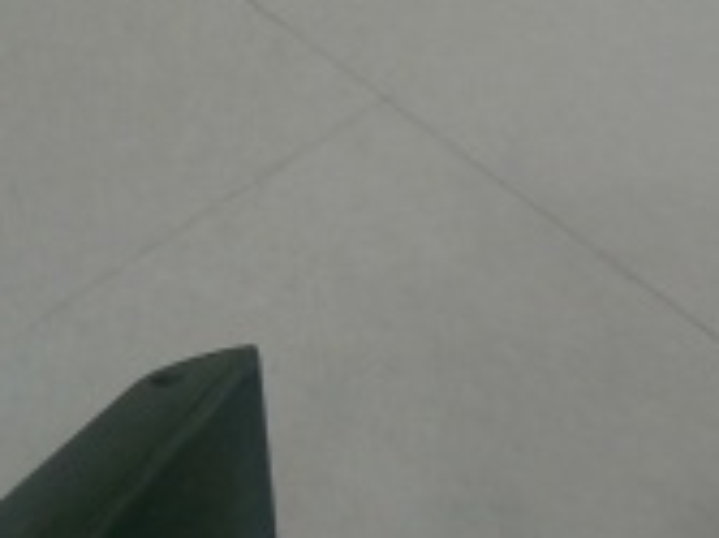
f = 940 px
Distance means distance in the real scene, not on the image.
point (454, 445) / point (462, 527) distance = 1.2 centimeters.
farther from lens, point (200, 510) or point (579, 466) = Point (579, 466).
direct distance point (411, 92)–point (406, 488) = 7.7 centimeters.
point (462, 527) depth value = 12.1 centimeters.
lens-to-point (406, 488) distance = 12.6 centimeters.
